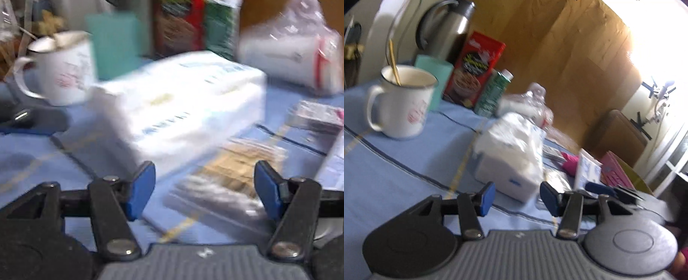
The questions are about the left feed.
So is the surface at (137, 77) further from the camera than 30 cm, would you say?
No.
